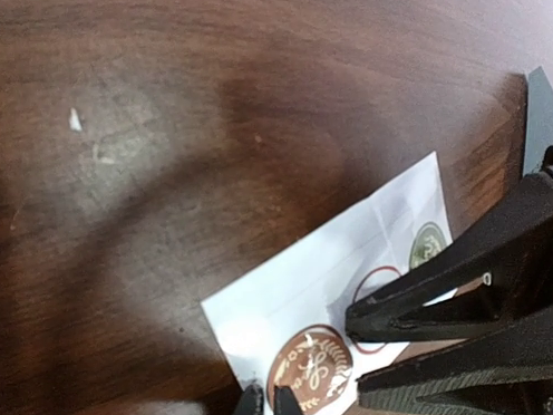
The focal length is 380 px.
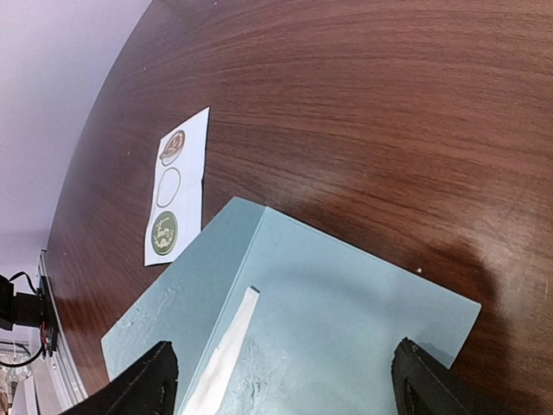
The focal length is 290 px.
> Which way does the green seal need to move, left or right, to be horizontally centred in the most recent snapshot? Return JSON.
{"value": "right"}
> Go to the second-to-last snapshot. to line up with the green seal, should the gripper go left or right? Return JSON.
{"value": "right"}
